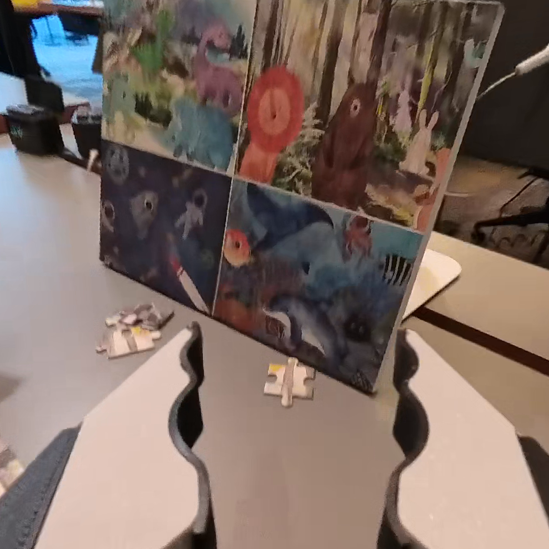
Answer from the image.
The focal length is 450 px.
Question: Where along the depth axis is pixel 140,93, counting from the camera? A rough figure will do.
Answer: ~16 inches

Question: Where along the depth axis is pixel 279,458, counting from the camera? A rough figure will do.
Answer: ~10 inches

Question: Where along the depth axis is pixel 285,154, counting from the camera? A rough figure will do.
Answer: ~13 inches

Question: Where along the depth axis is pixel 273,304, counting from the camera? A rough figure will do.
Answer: ~13 inches

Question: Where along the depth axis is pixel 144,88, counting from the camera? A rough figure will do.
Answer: ~16 inches

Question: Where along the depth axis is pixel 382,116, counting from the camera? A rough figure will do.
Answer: ~11 inches

